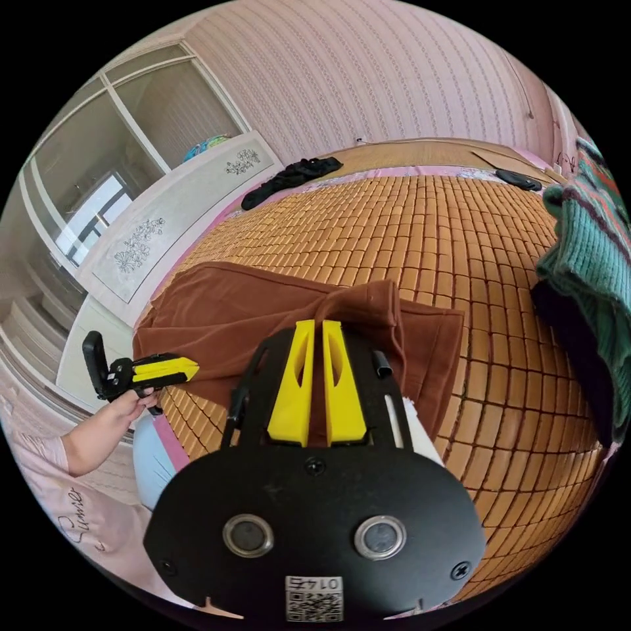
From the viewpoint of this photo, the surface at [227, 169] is 105 cm away.
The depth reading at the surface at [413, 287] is 21 cm.
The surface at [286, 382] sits 8 cm from the camera.
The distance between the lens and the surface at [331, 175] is 66 cm.
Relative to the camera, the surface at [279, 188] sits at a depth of 80 cm.
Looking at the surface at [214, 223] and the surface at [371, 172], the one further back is the surface at [214, 223].
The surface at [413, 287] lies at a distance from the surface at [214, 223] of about 129 cm.
